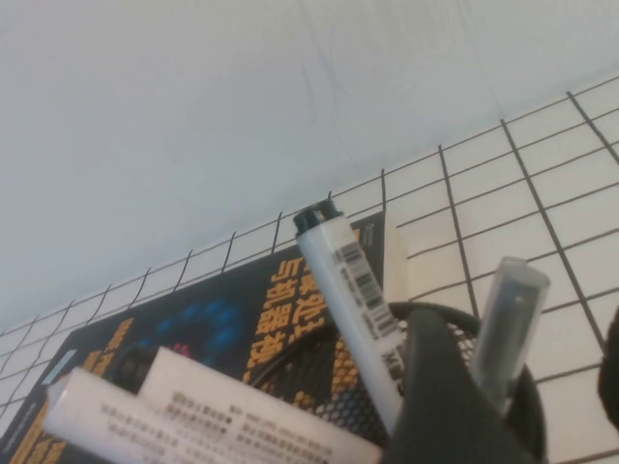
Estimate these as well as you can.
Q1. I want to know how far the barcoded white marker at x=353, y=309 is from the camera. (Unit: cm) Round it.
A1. 16cm

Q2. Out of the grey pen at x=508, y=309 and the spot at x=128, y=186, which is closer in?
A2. the grey pen at x=508, y=309

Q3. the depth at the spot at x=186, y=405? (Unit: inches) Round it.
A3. 6in

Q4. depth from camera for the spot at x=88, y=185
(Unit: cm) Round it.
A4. 54cm

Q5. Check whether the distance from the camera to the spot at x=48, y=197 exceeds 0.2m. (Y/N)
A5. Y

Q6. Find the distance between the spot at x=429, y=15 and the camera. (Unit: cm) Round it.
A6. 41cm

